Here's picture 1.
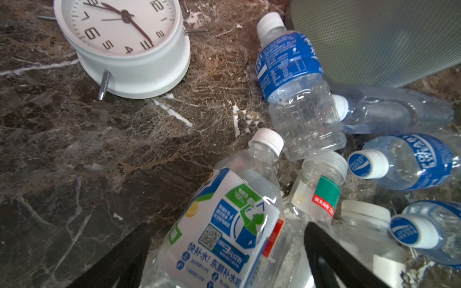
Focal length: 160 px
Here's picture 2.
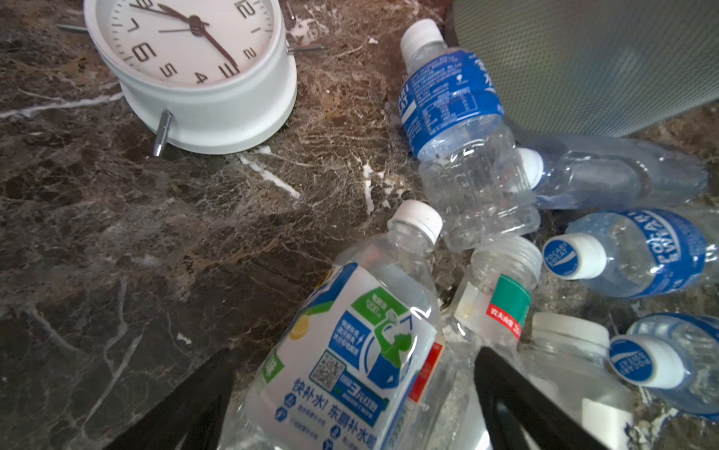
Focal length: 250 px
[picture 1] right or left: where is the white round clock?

Left.

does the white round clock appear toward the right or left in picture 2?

Left.

